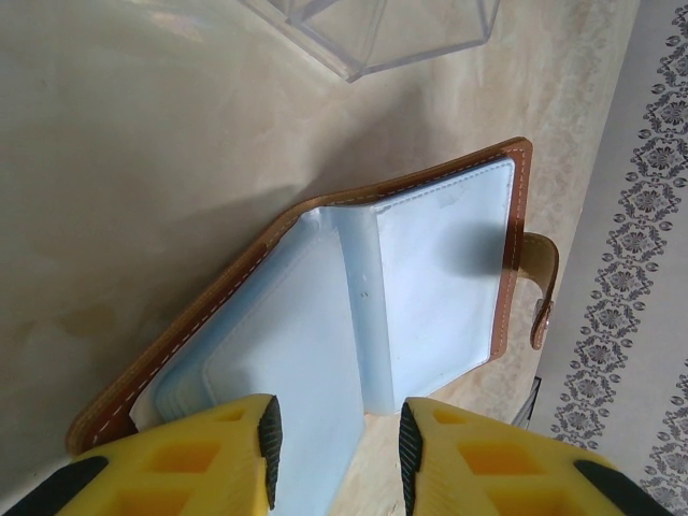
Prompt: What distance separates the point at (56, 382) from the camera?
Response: The camera is 3.2 inches from the point at (56, 382).

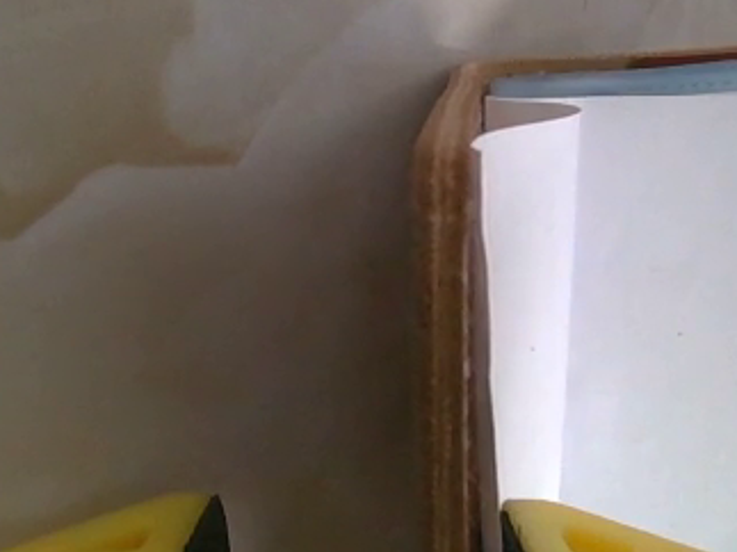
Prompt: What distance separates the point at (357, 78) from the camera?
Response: The camera is 4.4 inches from the point at (357, 78).

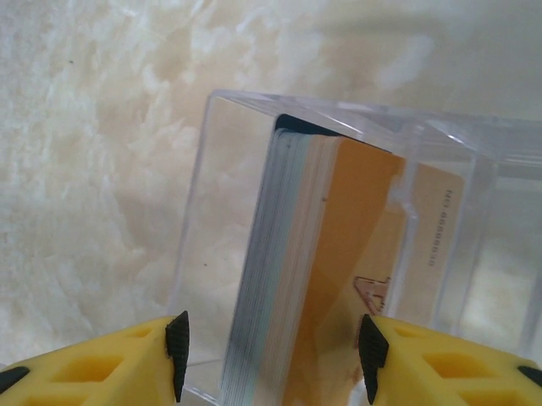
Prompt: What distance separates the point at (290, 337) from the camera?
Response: The camera is 3.3 inches from the point at (290, 337).

